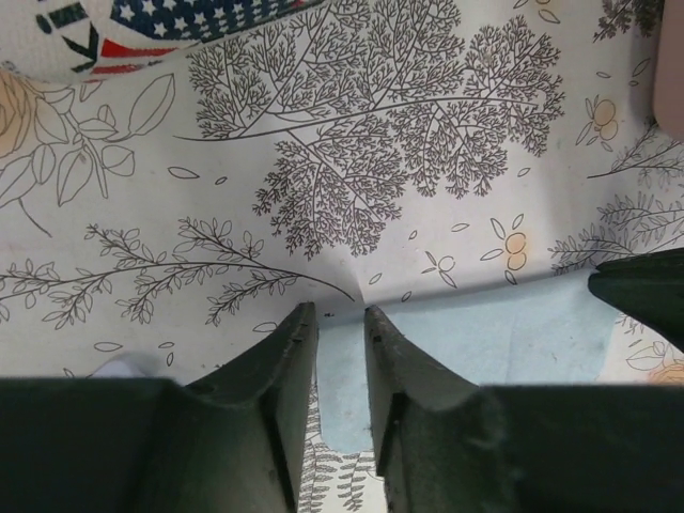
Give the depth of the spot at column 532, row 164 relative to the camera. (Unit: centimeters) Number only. 16.0
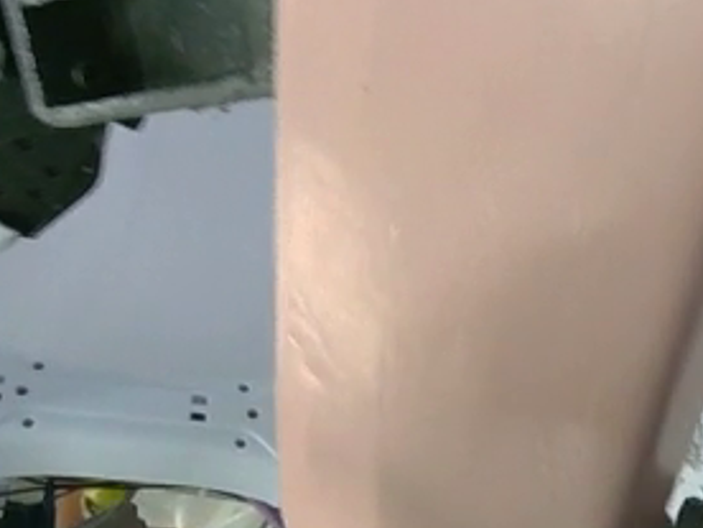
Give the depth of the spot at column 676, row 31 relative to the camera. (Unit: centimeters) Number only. 9.9
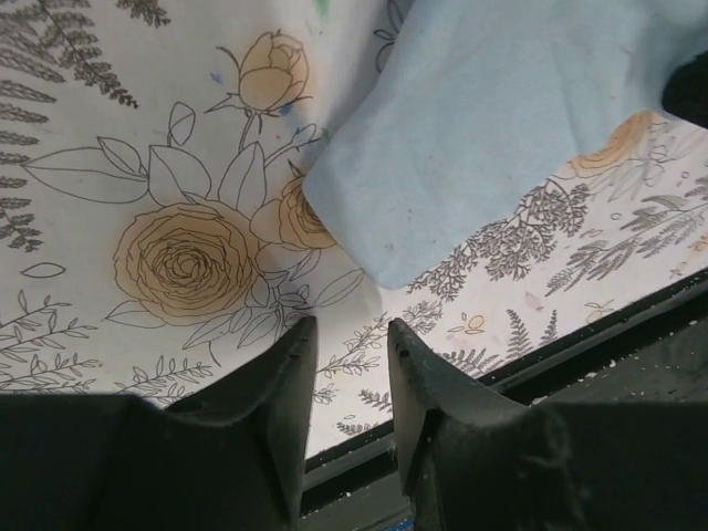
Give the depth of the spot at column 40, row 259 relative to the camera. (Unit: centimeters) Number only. 10.9
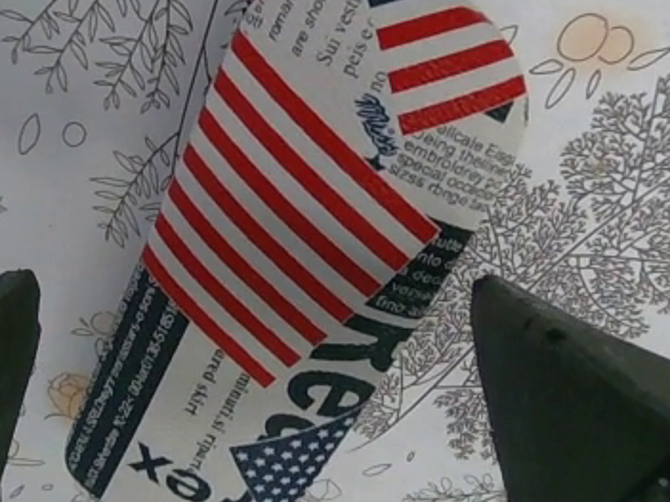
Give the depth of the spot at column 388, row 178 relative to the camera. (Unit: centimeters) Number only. 14.0
